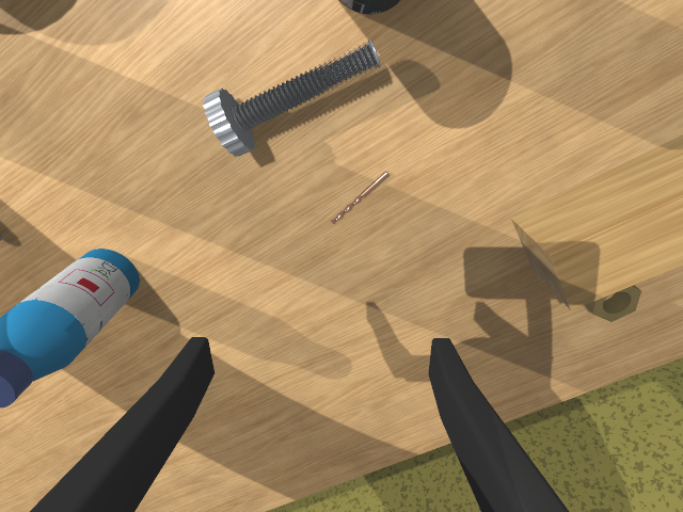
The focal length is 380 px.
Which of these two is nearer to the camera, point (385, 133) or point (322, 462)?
point (385, 133)

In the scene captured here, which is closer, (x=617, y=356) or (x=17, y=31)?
(x=17, y=31)

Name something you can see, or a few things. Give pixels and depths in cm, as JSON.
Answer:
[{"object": "bottle", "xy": [62, 319], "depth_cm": 22.7}, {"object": "block", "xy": [609, 228], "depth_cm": 21.5}, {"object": "bolt", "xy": [280, 98], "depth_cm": 21.7}, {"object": "nut", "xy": [616, 304], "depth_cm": 29.9}]

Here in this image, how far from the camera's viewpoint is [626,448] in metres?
0.433

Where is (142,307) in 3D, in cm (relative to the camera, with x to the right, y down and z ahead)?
(-16.7, 4.3, 31.7)

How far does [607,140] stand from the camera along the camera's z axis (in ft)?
0.819

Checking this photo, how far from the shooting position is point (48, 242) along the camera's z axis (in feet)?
0.951

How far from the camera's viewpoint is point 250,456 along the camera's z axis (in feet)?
1.329

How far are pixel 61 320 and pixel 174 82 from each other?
16.1 centimetres

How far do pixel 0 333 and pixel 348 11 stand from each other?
0.880ft

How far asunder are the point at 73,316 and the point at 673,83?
0.399m

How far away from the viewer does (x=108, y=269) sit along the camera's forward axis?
275mm

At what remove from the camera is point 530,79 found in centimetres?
23.3

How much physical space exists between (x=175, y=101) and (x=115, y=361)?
242 millimetres

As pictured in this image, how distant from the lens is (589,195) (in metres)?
0.248

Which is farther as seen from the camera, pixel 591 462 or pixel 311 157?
pixel 591 462

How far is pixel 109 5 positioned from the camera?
218 mm

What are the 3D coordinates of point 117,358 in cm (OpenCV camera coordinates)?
(-20.4, 9.4, 34.4)
